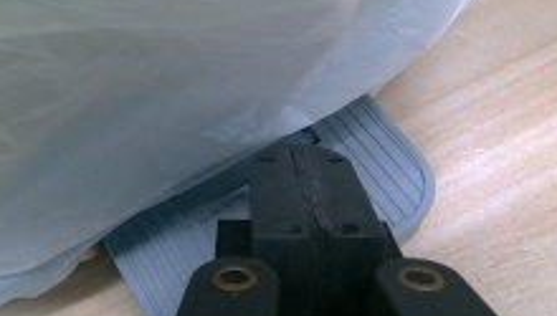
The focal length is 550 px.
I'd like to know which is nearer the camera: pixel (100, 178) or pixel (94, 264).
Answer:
Pixel (100, 178)
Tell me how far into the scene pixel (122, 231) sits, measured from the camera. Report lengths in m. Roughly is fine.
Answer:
Roughly 0.12 m
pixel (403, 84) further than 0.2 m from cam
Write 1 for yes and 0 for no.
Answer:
0
